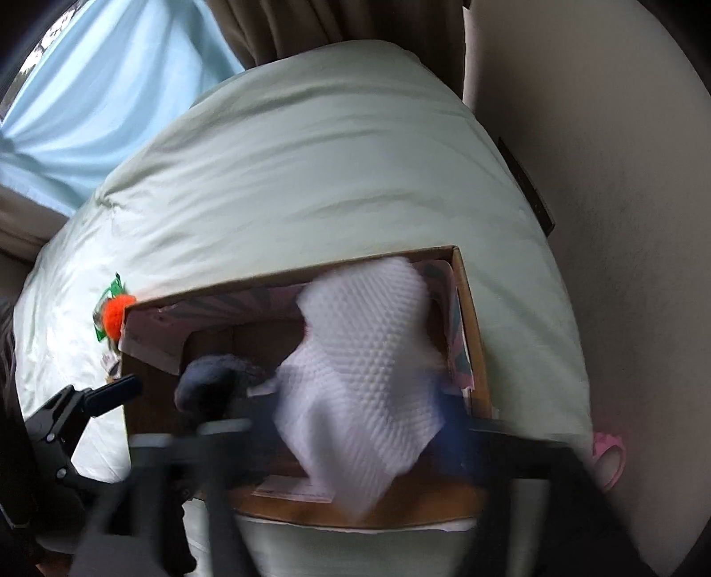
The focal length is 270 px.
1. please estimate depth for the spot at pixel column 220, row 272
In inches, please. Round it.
12 in.
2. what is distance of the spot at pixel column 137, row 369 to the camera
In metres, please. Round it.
0.21 m.
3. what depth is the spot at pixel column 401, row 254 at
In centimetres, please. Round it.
16 cm.
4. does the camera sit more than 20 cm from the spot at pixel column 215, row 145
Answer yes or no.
Yes.
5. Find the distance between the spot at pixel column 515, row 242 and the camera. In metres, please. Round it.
0.24 m.
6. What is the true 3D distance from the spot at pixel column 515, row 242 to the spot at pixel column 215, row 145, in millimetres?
478 mm.
